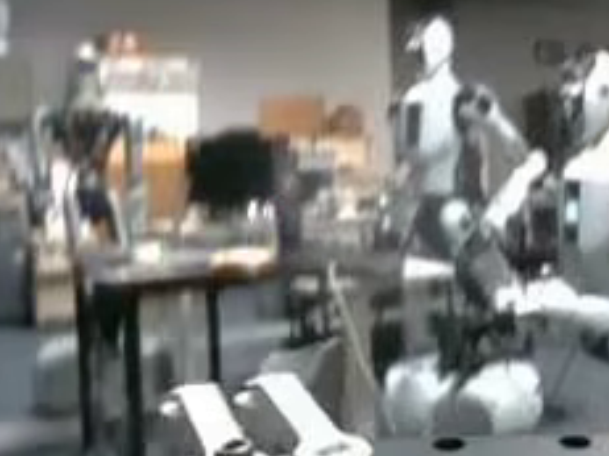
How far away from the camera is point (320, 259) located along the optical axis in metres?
1.87

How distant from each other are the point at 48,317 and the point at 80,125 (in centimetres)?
235.5

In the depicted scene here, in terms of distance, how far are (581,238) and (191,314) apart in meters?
2.31

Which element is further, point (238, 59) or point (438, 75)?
point (238, 59)

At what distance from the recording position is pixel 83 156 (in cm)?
433.9

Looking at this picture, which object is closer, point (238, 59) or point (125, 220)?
point (125, 220)

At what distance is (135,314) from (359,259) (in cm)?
75.8

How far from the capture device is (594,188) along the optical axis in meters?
2.03

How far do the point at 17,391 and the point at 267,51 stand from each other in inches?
165.89

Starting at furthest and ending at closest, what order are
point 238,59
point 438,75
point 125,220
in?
point 238,59, point 125,220, point 438,75

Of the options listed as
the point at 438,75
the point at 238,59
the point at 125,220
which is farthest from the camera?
the point at 238,59

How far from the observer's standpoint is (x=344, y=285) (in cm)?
175.2

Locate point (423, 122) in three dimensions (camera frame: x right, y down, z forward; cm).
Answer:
(42.1, -37.0, 301.7)

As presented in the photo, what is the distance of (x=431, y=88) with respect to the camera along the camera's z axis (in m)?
3.04

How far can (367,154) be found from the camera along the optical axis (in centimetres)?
765.1

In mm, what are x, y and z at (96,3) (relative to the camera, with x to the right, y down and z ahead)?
(-1705, -1881, 7510)

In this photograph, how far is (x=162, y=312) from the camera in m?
4.05

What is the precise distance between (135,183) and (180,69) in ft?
9.91

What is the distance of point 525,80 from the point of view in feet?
23.66

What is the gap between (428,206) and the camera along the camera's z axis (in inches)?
121.46

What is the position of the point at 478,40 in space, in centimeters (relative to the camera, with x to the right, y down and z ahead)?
(150.1, -161.2, 727.3)

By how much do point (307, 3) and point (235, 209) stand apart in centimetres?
417.5
